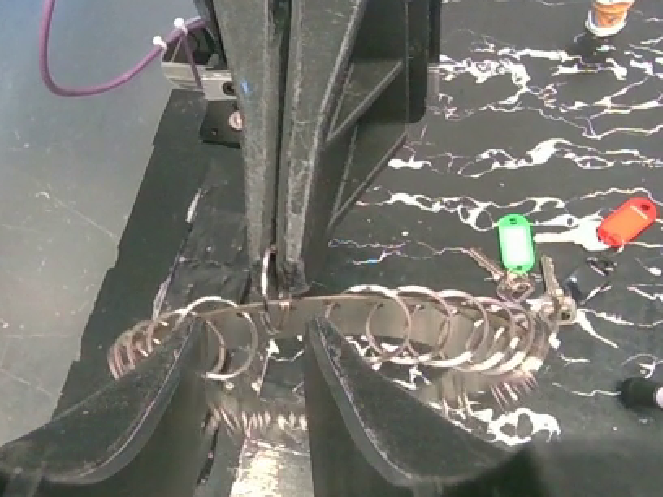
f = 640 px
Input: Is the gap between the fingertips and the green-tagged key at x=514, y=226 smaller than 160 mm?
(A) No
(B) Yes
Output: (A) No
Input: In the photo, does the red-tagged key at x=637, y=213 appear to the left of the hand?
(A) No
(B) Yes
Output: (A) No
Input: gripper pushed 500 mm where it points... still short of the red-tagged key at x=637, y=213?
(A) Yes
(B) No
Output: (B) No
